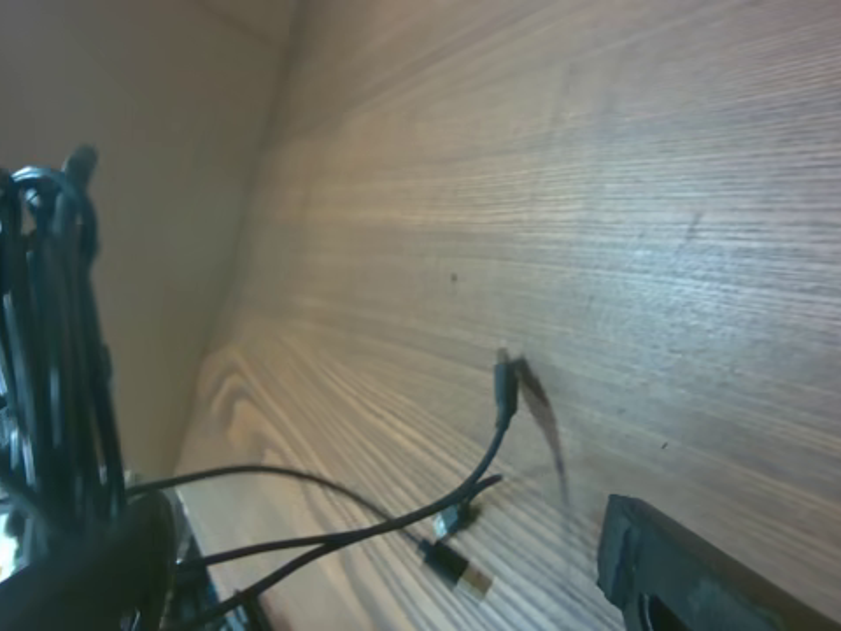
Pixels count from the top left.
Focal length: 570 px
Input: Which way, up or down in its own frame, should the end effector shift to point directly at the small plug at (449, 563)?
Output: down
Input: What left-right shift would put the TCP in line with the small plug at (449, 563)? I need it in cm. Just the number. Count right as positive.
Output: +2.9
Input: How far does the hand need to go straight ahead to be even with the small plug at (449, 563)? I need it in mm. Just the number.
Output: 158
